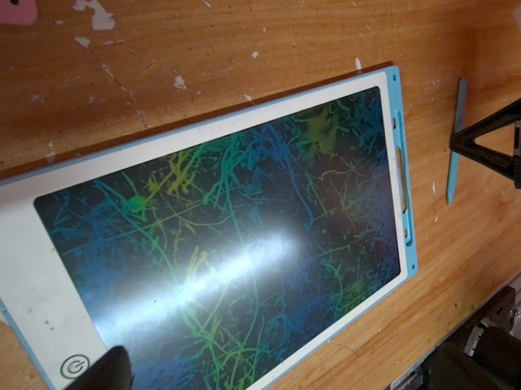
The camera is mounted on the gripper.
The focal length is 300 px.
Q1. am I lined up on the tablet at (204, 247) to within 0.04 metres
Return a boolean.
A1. False

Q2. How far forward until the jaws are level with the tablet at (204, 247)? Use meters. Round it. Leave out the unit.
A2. 0.09

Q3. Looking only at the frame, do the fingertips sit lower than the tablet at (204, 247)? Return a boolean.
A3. True

